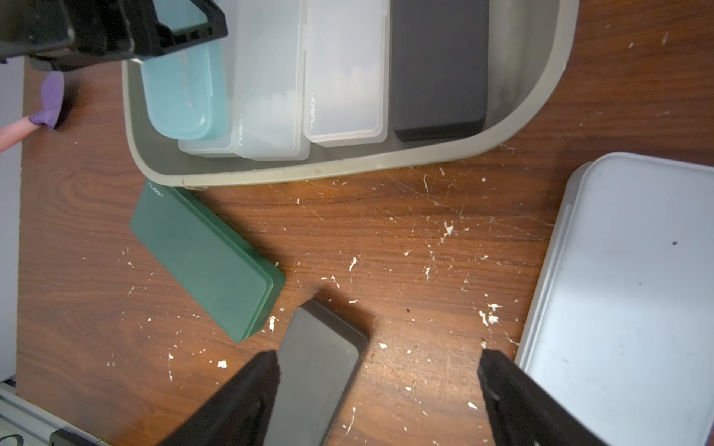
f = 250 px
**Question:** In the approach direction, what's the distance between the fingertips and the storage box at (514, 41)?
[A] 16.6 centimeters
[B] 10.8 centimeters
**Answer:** A

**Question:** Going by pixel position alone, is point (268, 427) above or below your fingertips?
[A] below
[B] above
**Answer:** A

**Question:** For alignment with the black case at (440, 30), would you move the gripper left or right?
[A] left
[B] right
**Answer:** B

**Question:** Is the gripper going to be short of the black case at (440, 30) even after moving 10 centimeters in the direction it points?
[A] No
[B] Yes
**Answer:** B

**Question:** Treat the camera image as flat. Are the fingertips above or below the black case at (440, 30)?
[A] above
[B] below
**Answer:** B

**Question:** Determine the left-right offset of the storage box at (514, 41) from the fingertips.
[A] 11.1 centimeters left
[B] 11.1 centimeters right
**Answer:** B

